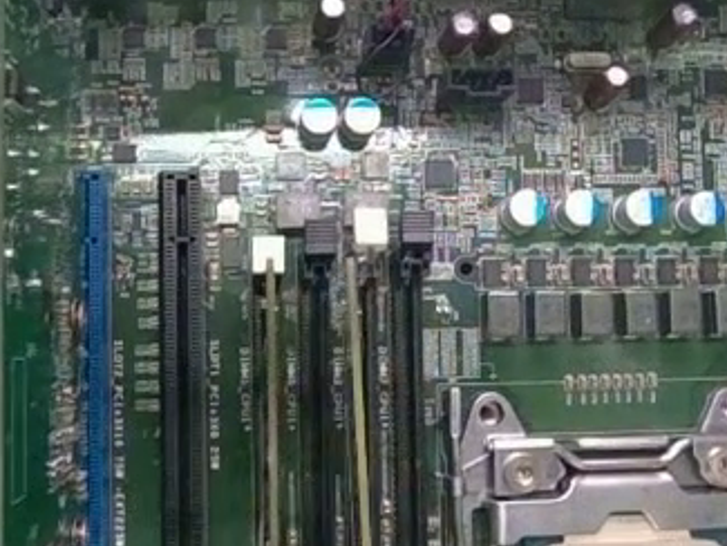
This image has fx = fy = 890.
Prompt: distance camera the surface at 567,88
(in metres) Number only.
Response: 0.208

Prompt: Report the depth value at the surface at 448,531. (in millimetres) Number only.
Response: 195

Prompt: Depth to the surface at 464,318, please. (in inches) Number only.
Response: 7.9

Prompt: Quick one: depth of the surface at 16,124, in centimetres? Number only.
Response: 12.7

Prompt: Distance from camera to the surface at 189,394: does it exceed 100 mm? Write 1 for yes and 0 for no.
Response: 1

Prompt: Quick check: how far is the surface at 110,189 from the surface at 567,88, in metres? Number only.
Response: 0.106

